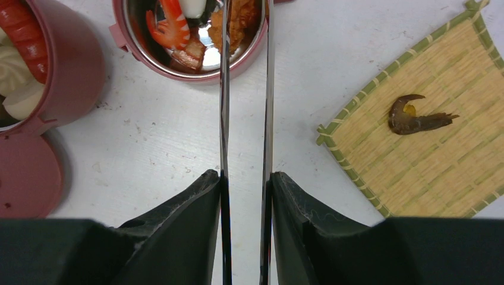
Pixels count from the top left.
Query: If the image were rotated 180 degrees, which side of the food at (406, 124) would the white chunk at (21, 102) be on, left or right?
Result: Right.
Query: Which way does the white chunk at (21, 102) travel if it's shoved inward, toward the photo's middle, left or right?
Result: Right.
